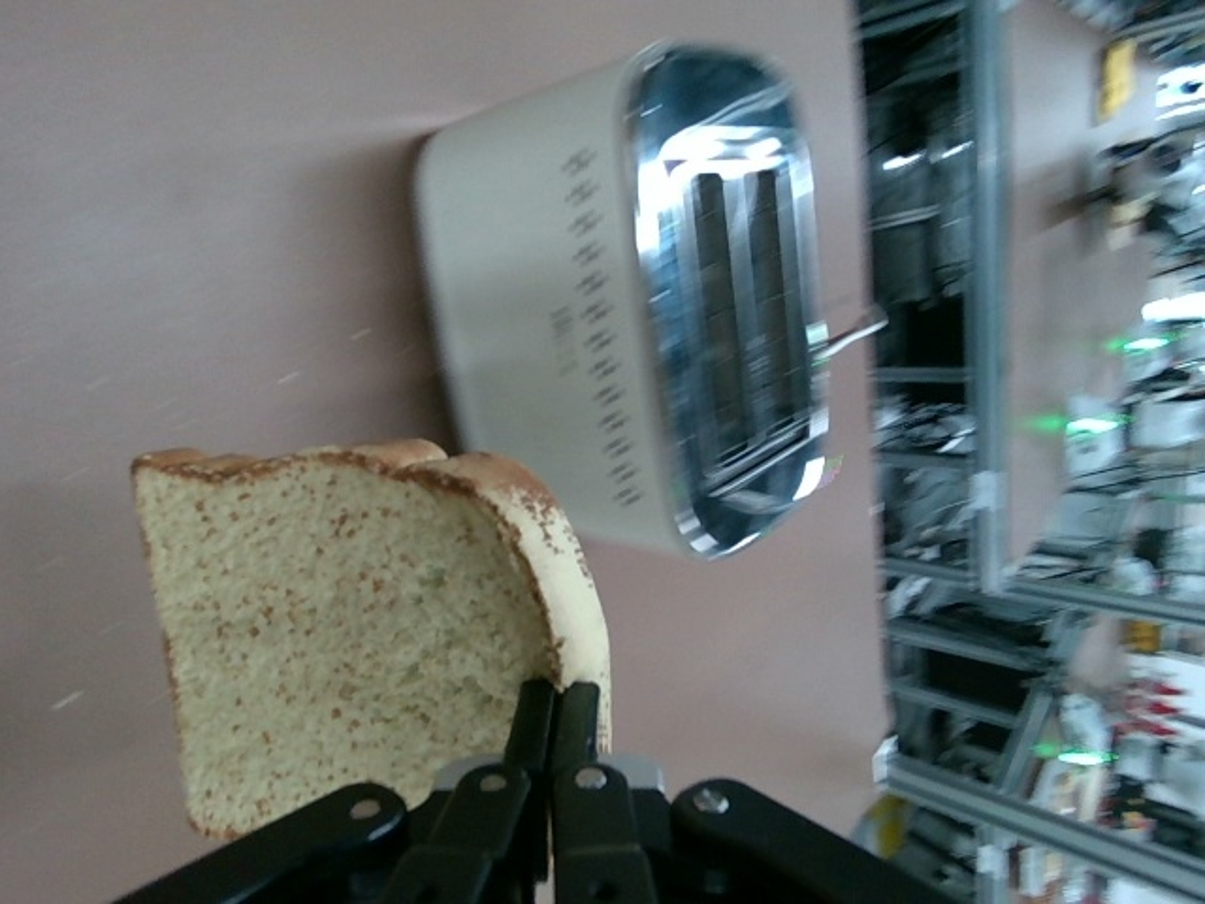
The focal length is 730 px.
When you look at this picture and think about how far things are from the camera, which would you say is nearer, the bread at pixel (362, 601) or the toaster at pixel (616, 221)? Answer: Going with the bread.
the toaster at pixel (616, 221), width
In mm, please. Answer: Maybe 220 mm.
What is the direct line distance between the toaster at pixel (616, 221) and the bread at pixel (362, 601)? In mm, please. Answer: Roughly 206 mm.
